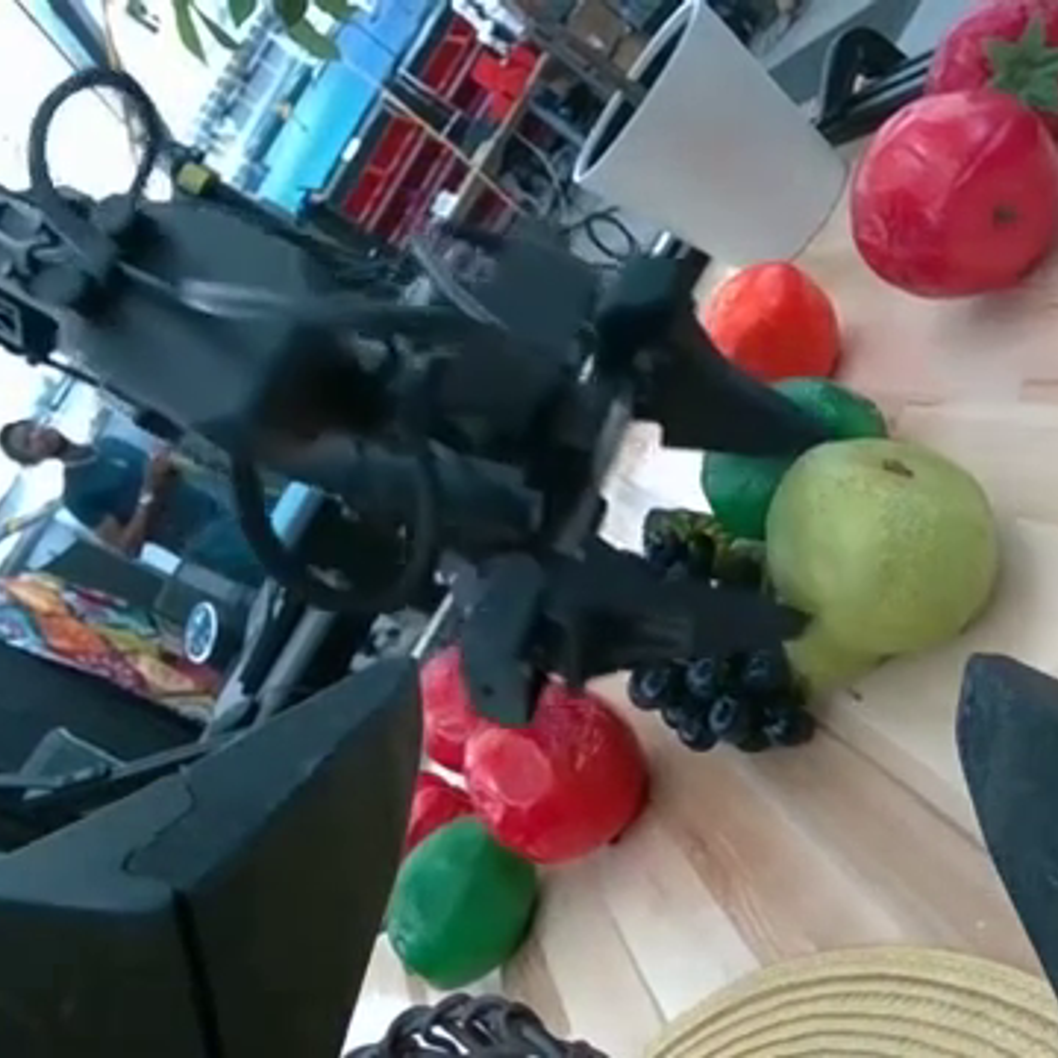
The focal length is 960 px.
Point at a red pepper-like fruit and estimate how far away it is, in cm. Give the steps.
Position in the image: (556, 768)
Edges: (486, 821), (631, 732)
Size in pixels = sqrt((631 - 486)^2 + (821 - 732)^2) = 170 px
True size ≈ 7.5 cm
Distance from the camera = focal length * true size / size in pixels = 960 * 7.5 / 170 = 42.4 cm
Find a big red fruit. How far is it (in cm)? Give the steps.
Position in the image: (956, 195)
Edges: (955, 95), (955, 295)
Size in pixels = 295 - 95 = 200 px
True size ≈ 7.5 cm
Distance from the camera = focal length * true size / size in pixels = 960 * 7.5 / 200 = 36.0 cm
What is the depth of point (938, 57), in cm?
41.6
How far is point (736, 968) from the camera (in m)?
0.33
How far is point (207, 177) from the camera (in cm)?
152.4
